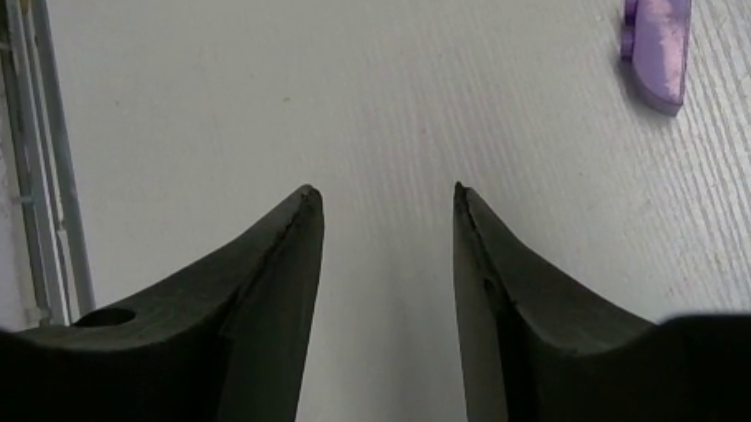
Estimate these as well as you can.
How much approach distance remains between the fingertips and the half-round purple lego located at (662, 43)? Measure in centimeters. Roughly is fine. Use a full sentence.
Measured along the approach axis, the fingertips are short of the half-round purple lego located at (662, 43) by 9 cm.

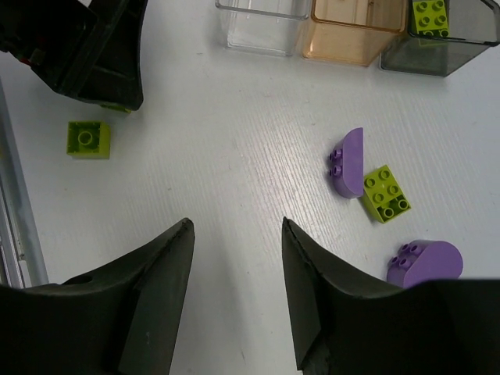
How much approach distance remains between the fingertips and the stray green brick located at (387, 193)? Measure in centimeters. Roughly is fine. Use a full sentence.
Measured along the approach axis, the fingertips are short of the stray green brick located at (387, 193) by 10 cm.

